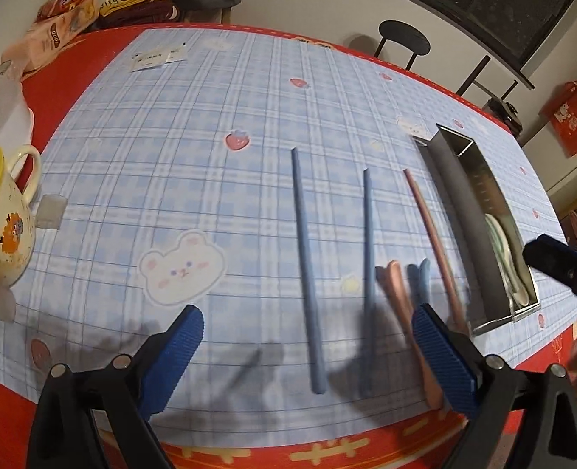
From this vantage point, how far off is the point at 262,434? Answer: 0.142 m
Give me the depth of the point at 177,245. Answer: 0.192 m
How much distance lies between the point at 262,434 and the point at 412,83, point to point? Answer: 0.646 m
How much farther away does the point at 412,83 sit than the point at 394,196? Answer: 0.192 m
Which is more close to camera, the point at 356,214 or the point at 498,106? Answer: the point at 356,214
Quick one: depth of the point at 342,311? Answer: 0.199 m
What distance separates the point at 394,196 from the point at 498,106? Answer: 1.416 m
